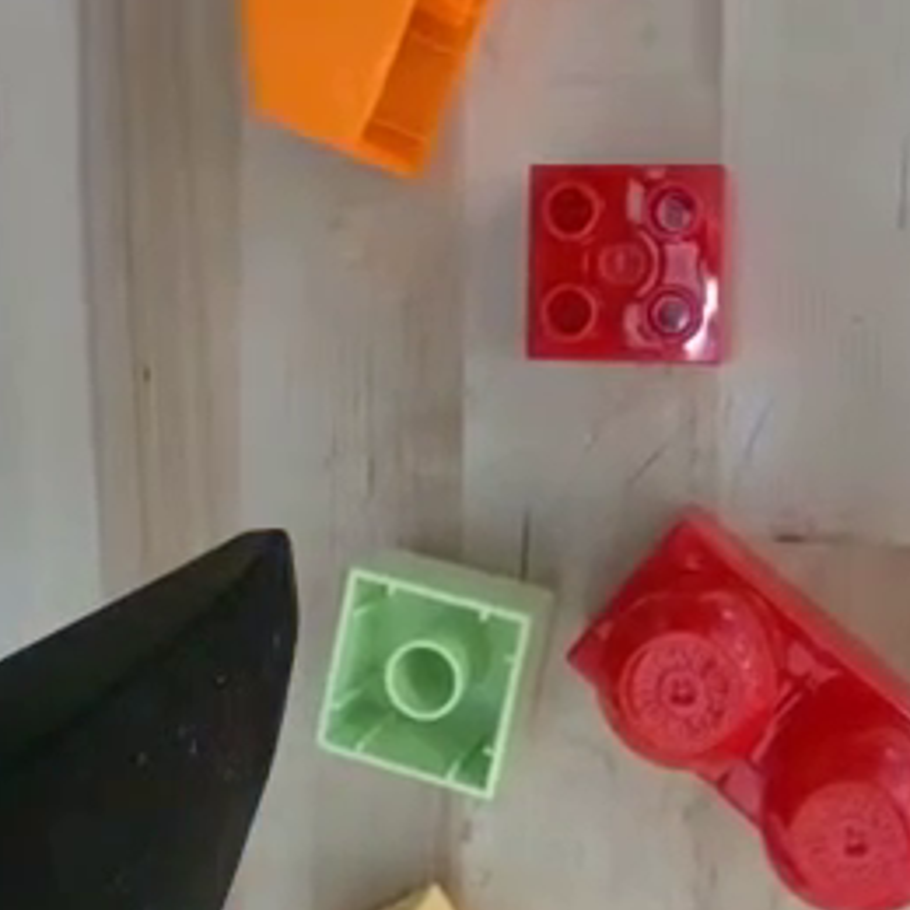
To centre the red block located at (x=624, y=222) by trimming the frame, which side should I trim, left or right? left
Taking error as where the robot ended minus where it should be, in image x increasing rightward: if it should be at the small green block located at (x=439, y=652) but ended at the red block located at (x=624, y=222), is the error positive or negative? positive
